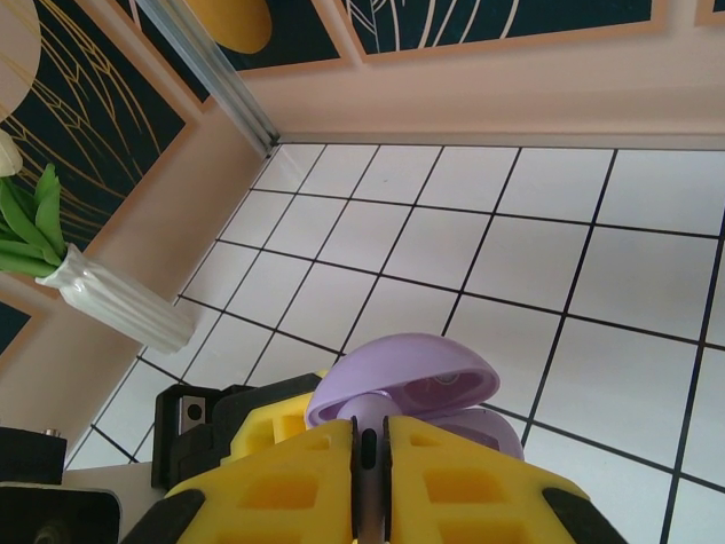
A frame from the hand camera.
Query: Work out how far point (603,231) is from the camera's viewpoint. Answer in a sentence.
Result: As far as I can tell, point (603,231) is 42.6 cm from the camera.
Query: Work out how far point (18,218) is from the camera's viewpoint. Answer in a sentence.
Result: As far as I can tell, point (18,218) is 40.9 cm from the camera.
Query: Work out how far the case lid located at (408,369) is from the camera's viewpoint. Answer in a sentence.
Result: As far as I can tell, the case lid located at (408,369) is 10.2 cm from the camera.
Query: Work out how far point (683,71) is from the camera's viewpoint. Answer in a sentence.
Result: As far as I can tell, point (683,71) is 41.3 cm from the camera.
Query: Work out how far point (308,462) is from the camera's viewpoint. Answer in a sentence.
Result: As far as I can tell, point (308,462) is 7.1 cm from the camera.
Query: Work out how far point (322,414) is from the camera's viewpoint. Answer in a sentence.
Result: As far as I can tell, point (322,414) is 11.0 cm from the camera.
